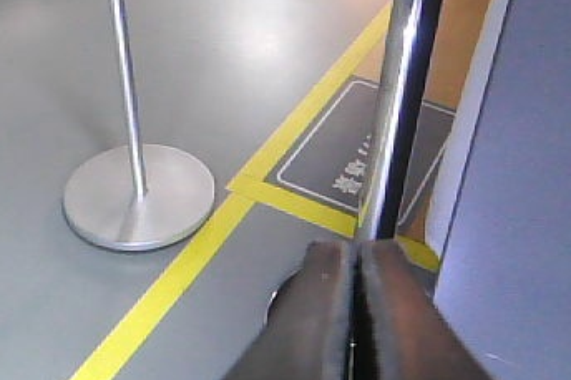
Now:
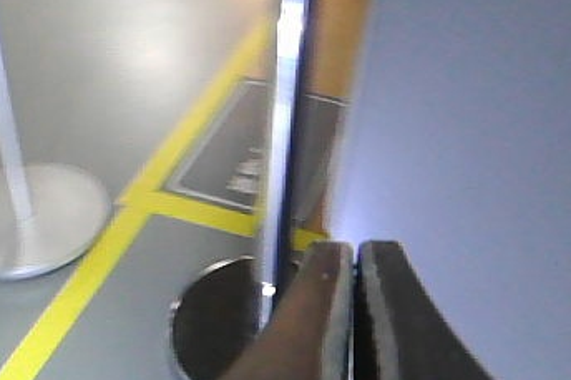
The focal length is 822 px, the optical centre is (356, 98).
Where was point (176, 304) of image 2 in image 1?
[273, 294]
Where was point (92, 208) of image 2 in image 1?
[202, 191]
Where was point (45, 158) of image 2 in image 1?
[162, 139]
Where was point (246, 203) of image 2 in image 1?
[349, 203]
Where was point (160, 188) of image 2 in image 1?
[266, 179]
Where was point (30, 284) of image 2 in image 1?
[141, 257]
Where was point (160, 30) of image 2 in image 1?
[274, 23]
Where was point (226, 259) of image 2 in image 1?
hidden
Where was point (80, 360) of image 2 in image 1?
[181, 336]
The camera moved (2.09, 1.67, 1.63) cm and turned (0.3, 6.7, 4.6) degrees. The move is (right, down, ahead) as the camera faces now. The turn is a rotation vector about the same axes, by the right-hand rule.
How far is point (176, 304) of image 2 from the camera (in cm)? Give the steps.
In image 1: (273, 294)
Lens distortion: small
With the camera's turn undone = (273, 294) rotated by (-0.3, -6.7, -4.6) degrees = (191, 312)
Parallax in x = 191 - 176 = 15 px
Pixels from centre = 191 - 356 = -165 px
Depth = (focal length * move right - pixels from centre * move ahead) / parallax = (822 * 2.09 - (-165) * 1.63) / 15 = (1717.98 - (-268.95)) / 15 = 1986.93 / 15 = 132.5 cm
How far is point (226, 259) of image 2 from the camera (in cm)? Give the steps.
In image 1: hidden, so can't triangulate
Depth ~ 144.3 cm
